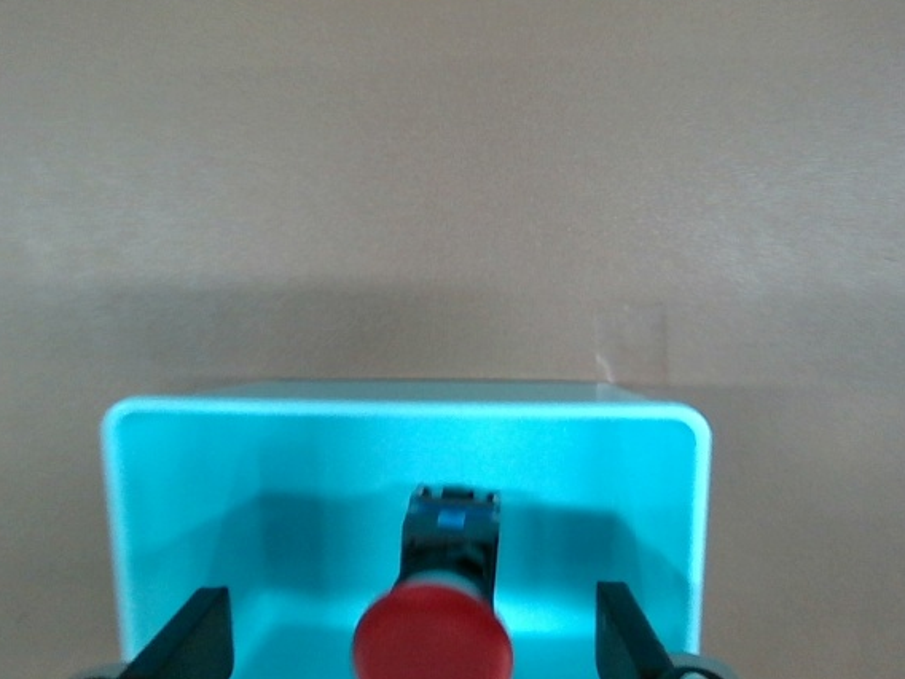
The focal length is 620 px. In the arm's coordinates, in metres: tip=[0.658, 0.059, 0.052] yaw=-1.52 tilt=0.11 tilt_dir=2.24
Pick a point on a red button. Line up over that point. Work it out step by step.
Red button: at (430, 649)
Spot straight below the gripper: (417, 599)
Error right in the image ≈ 0.007 m
Error up in the image ≈ 0.002 m
Image right, in the arm's axes = (cos(yaw), sin(yaw)) = (cos(-1.52), sin(-1.52)) = (0.051, -0.999)
Image up, in the arm's axes = (-sin(yaw), cos(yaw)) = (0.999, 0.051)
Move = error right × image right + error up × image up = 0.007 × (0.051, -0.999) + 0.002 × (0.999, 0.051) = (0.002, -0.007) m
New position = tip + move = (0.658, 0.059) + (0.002, -0.007) = (0.660, 0.052) m
Distance to move = √(0.002² + (-0.007)²) = 0.007 m
Lined up already (within 0.02 m)? 0.007 < 0.02, so yes
